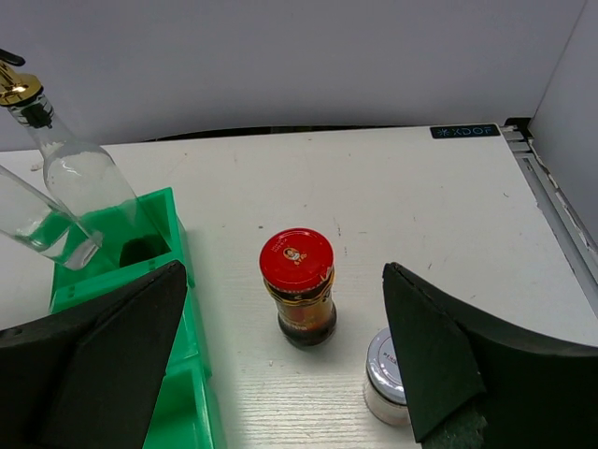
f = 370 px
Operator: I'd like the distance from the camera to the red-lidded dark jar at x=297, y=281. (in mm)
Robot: 310 millimetres
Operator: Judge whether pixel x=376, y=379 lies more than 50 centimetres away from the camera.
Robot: No
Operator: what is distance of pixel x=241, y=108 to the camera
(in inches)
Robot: 26.8 inches
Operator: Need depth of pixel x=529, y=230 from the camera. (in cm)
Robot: 47.9 centimetres
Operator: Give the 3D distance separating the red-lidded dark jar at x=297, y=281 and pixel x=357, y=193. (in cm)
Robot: 27.6 centimetres
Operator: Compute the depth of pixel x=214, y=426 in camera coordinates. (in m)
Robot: 0.313 metres
